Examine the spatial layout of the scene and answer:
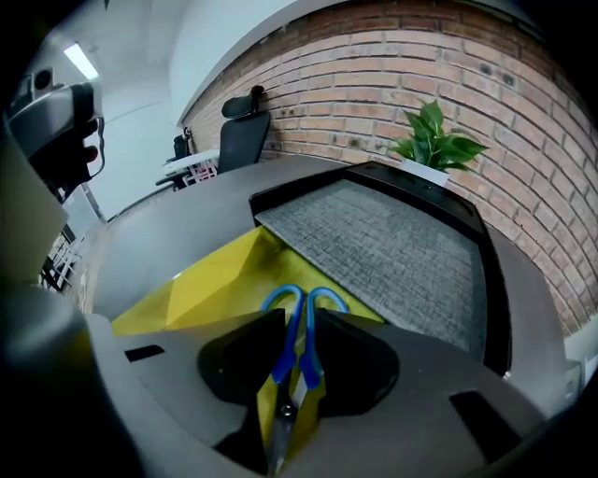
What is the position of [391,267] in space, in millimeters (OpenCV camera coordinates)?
(60, 18, 81)

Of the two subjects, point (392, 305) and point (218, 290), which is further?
point (218, 290)

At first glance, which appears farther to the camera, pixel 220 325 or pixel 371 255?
pixel 371 255

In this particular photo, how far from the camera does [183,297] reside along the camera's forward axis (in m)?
0.10

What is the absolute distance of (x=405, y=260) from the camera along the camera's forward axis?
0.08m

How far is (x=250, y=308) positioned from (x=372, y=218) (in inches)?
5.38

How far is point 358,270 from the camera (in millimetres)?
81

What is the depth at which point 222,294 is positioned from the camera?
125mm

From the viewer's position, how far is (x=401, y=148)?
0.22 m

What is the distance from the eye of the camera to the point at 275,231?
110mm

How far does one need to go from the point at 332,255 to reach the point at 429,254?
0.08 metres

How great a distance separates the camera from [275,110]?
60.2 cm

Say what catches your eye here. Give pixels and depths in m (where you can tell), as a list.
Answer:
- scissors [288, 359]
- yellow box [202, 286]: 0.112 m
- grey tray [401, 247]: 0.093 m

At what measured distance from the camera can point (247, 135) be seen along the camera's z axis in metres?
0.64

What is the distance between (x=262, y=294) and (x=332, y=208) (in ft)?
0.35

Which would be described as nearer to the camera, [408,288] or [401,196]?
[408,288]

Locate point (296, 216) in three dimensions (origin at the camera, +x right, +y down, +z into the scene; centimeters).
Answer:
(-0.2, -2.1, 12.3)

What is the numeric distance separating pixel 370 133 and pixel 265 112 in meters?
0.51
